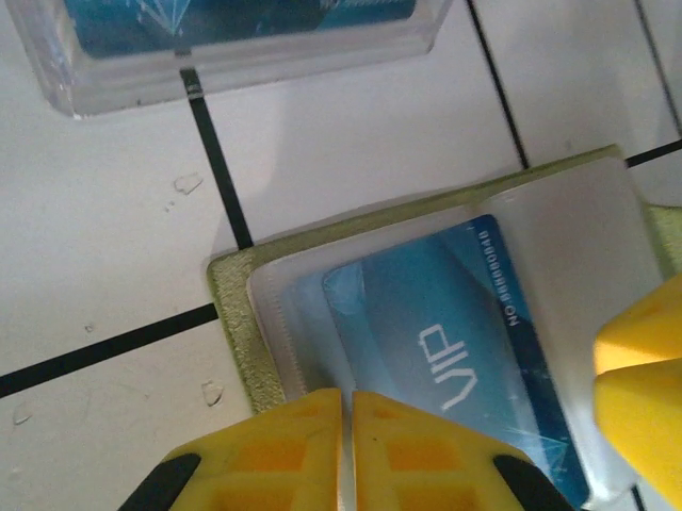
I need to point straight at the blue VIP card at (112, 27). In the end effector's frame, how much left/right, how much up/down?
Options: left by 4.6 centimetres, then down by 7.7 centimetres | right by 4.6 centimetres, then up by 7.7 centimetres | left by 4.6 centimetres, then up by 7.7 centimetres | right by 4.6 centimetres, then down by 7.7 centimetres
left by 4.6 centimetres, then up by 7.7 centimetres
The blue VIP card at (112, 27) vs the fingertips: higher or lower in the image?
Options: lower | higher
higher
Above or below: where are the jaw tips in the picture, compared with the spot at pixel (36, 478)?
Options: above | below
above
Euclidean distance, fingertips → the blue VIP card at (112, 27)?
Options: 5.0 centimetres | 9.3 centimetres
9.3 centimetres
